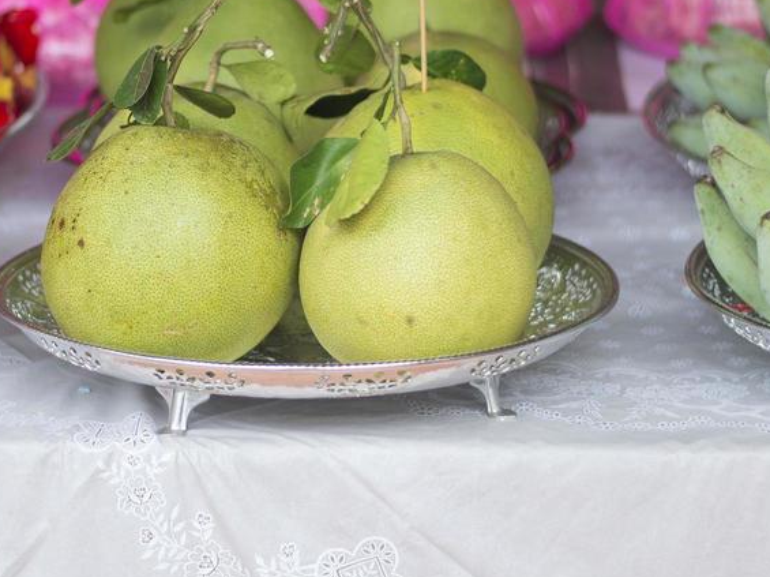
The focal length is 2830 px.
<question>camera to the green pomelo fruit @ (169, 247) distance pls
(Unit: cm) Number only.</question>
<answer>141.4</answer>
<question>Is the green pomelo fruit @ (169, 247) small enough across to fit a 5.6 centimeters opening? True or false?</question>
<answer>false</answer>
